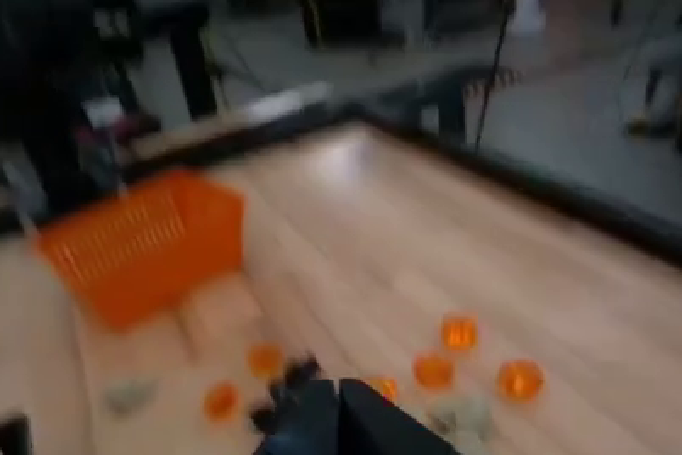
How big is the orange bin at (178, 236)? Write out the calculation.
Real span ~ 14.6 cm
Edge pixels: (68, 284), (243, 205)
Span in pixels = sqrt((243 - 68)**2 + (284 - 205)**2) = 192 px
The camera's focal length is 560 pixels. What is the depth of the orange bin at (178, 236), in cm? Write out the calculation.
Depth = focal length * real span / span in pixels = 560 * 14.6 / 192 = 42.6 cm
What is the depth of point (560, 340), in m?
0.333
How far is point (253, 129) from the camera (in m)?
0.713
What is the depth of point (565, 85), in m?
3.002
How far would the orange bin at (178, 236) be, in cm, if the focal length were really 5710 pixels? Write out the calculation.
Depth = focal length * real span / span in pixels = 5710 * 14.6 / 192 = 434.2 cm
